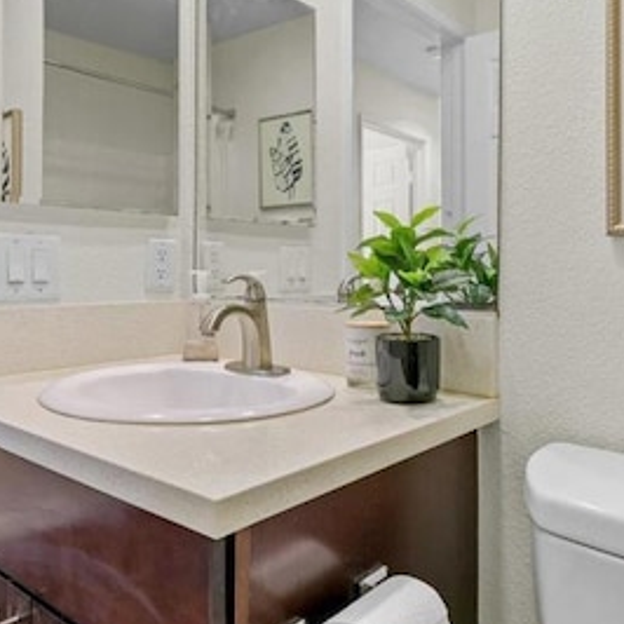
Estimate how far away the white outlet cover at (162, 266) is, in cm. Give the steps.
Endpoints: (162, 237), (161, 296)
Actual size ≈ 13.2 cm
Size in the image = √((162 - 161)² + (296 - 237)²) = 59 px
Focal length ≈ 660 px
Distance = focal length · actual size / size in the image = 660 · 13.2 / 59 = 147.7 cm
